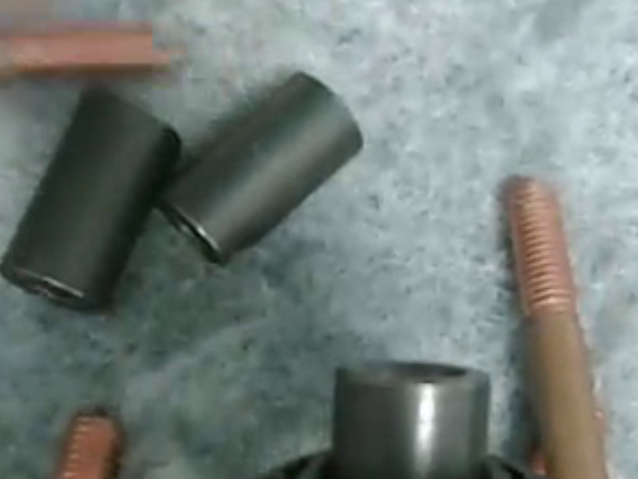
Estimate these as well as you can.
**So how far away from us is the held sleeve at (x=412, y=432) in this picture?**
Around 11.5 centimetres

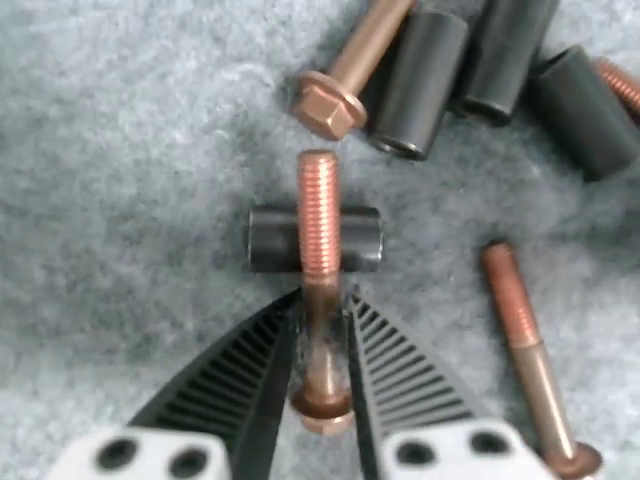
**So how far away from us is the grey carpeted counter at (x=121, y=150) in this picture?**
Around 12.8 centimetres

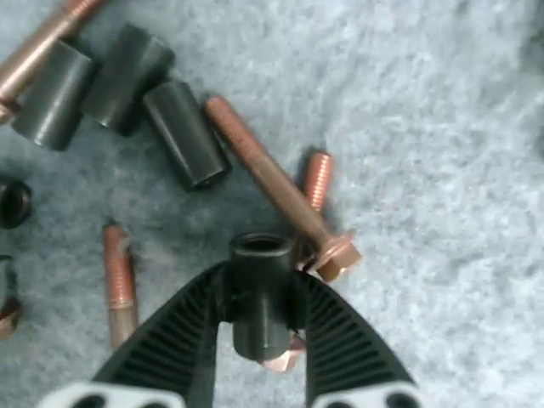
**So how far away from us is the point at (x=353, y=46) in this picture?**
Around 13.3 centimetres

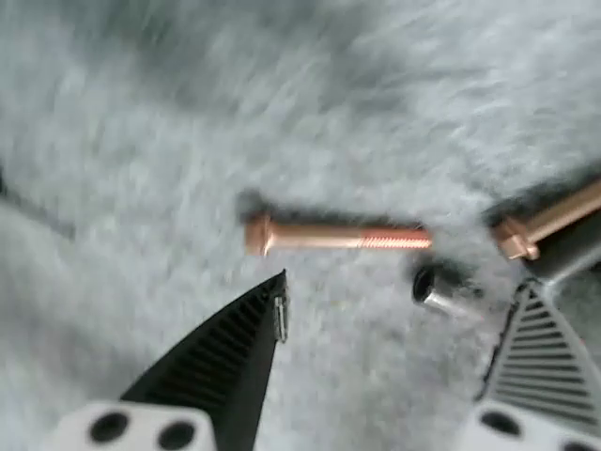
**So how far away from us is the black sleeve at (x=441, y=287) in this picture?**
Around 19.3 centimetres

